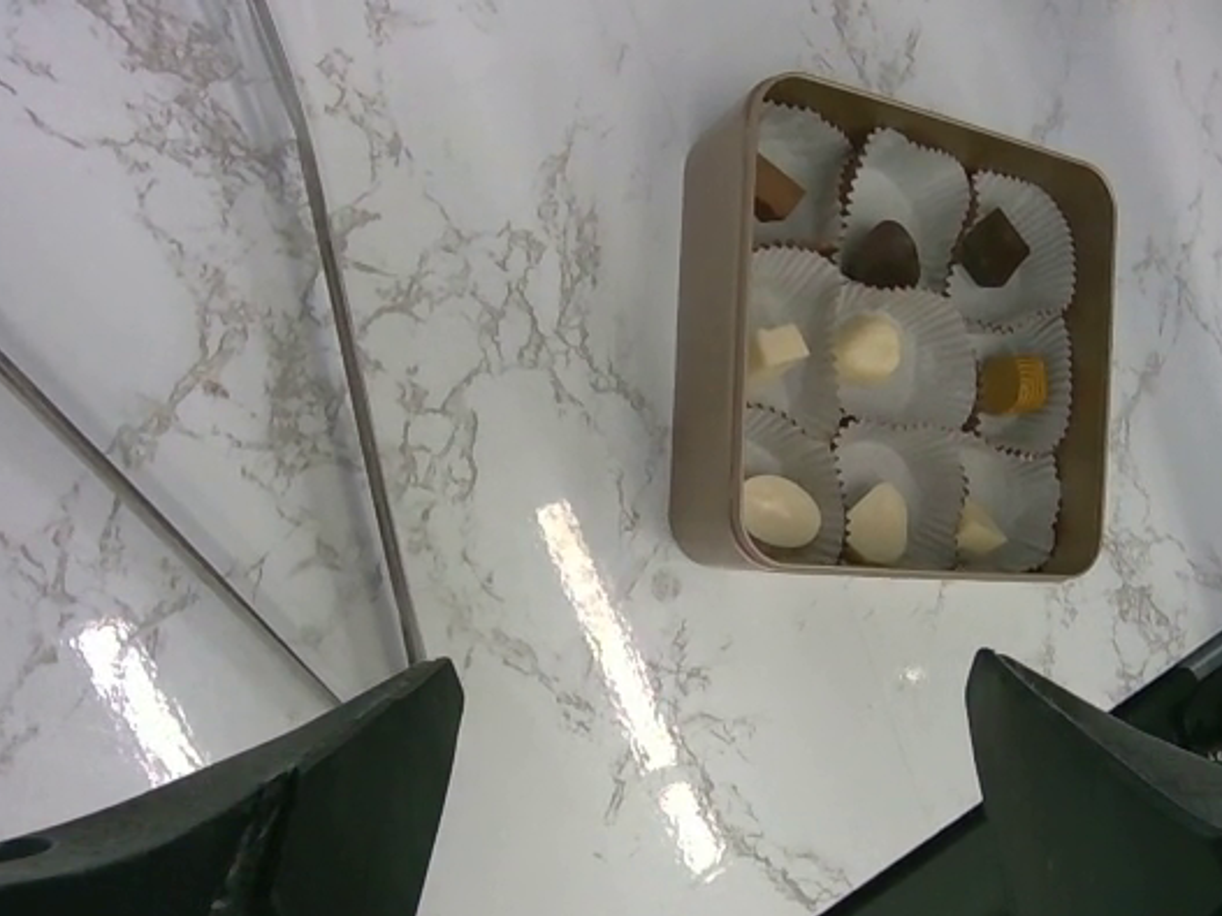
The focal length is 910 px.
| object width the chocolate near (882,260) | 1.2 inches |
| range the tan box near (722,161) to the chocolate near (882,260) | 3.4 inches |
